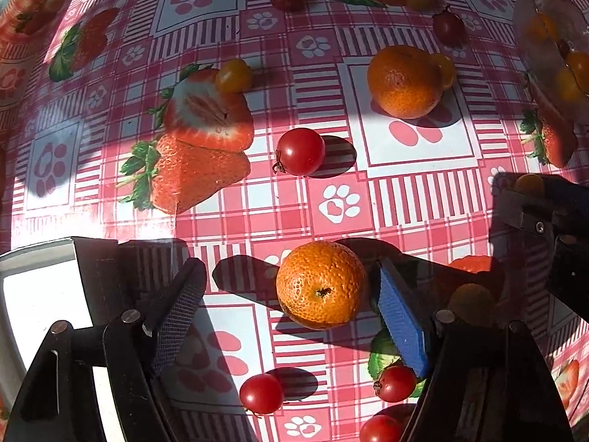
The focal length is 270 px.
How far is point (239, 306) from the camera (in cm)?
12.1
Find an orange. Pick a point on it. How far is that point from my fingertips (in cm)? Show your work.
Where the fingertips would meet: at (287, 260), depth ≈ 13.1 cm
Orange: at (323, 279), depth ≈ 9.3 cm
Forward = object depth − fingertip depth = 9.3 − 13.1 = -3.8 cm
Right of the fingertips ≈ 1.3 cm
Down from the fingertips ≈ -0.3 cm
Straight-line distance = √(forward² + right² + down²) = √((-3.8)² + 1.3² + (-0.3)²) = 4.0 cm
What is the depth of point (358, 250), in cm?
12.1
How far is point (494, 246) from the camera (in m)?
0.114
